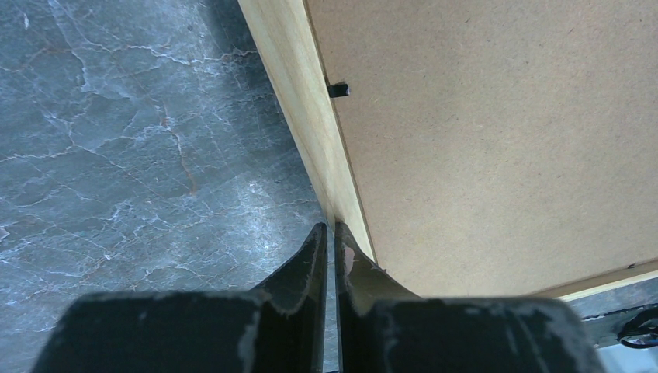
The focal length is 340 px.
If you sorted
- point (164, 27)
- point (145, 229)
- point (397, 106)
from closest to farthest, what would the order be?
1. point (164, 27)
2. point (397, 106)
3. point (145, 229)

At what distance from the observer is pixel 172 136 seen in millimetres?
118

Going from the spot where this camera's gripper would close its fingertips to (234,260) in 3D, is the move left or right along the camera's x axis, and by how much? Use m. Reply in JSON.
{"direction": "left", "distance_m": 0.050}

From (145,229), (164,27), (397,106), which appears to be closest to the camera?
(164,27)

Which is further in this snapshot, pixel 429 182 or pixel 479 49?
pixel 429 182

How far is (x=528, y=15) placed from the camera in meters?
0.107

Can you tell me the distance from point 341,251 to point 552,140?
0.112 metres

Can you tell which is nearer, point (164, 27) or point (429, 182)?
point (164, 27)

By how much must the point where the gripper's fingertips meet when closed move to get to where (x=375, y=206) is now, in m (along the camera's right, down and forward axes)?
(0.022, -0.010, 0.011)

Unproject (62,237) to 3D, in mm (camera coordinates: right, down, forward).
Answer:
(-116, 21, 142)

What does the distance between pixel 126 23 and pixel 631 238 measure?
0.304m

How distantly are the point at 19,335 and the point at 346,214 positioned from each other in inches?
7.91

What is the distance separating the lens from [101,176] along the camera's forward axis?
0.407 ft

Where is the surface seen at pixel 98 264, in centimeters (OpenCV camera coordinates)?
(-11.2, 3.7, 15.8)

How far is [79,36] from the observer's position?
0.092 m

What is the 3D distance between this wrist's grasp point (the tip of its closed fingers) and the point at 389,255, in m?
0.059

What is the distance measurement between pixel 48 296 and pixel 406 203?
0.610 feet

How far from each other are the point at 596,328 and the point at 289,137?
1.474ft

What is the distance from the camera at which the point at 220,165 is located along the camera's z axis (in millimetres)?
130

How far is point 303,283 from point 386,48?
0.250 ft

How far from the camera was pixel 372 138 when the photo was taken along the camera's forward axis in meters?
0.131

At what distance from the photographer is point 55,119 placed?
0.106m

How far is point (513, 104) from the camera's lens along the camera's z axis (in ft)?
0.431

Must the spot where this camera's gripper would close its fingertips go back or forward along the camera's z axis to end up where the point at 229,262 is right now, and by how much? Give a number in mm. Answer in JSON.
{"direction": "forward", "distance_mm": 26}

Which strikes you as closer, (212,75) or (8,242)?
(212,75)

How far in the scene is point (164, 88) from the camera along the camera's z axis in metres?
0.106

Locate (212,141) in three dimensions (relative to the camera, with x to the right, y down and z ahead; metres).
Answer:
(-0.045, -0.017, 0.122)
